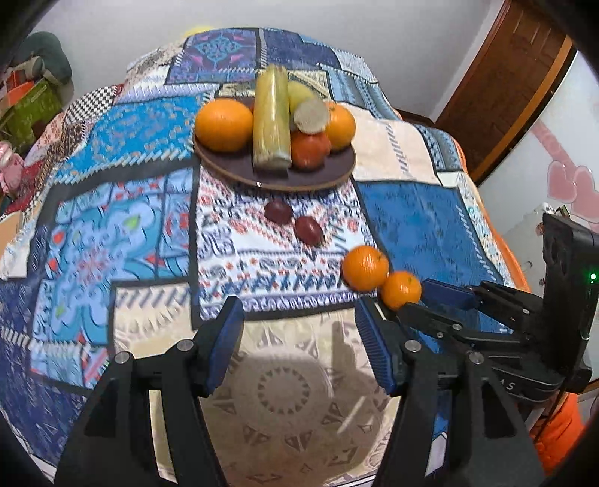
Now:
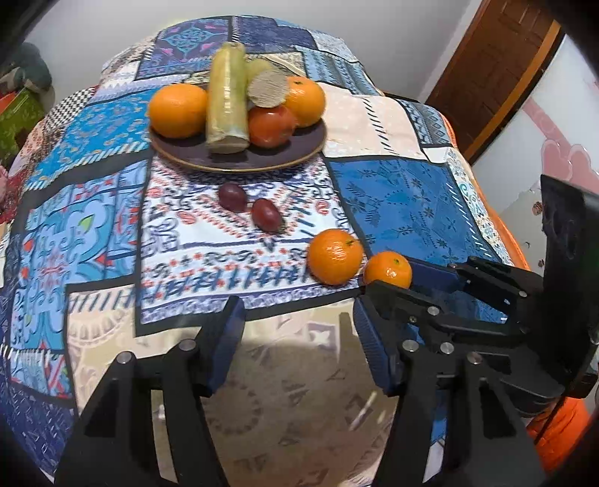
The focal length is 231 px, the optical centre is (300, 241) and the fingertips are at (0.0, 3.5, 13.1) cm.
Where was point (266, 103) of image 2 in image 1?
[309, 129]
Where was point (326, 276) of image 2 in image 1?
[358, 284]
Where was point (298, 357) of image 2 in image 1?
[335, 350]
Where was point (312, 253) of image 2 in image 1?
[346, 264]
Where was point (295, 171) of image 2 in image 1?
[329, 190]
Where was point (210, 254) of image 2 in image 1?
[263, 260]
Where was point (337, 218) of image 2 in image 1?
[365, 235]
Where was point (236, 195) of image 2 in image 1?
[283, 211]
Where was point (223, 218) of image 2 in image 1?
[270, 229]
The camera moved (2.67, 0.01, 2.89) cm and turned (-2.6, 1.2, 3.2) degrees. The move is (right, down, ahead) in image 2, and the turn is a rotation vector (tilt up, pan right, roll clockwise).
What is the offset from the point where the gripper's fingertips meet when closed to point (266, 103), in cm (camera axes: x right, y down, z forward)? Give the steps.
Same point in image 1: (309, 129)
Lens distortion: too large to triangulate
Depth by eye ≈ 16.9 cm
Right of the camera ≈ -2.8 cm
Down from the camera ≈ -11.7 cm
From the fingertips = (right, down, depth) − fingertips = (-2.8, -11.7, 16.9) − (0.0, 3.5, 13.1) = (-2.8, -15.2, 3.8) cm
Would closing now pinch that exact spot? no
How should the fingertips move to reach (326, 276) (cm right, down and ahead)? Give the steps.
Same point in image 1: (358, 284)
Lens distortion: too large to triangulate
Depth by eye ≈ 14.6 cm
Right of the camera = (x − centre x) × depth / focal length = (326 − 300) × 14.6 / 231 = 1.6 cm
Down from the camera = (y − centre y) × depth / focal length = (276 − 241) × 14.6 / 231 = 2.2 cm
From the fingertips = (right, down, depth) − fingertips = (1.6, 2.2, 14.6) − (0.0, 3.5, 13.1) = (1.6, -1.3, 1.5) cm
Would closing now pinch that exact spot? no
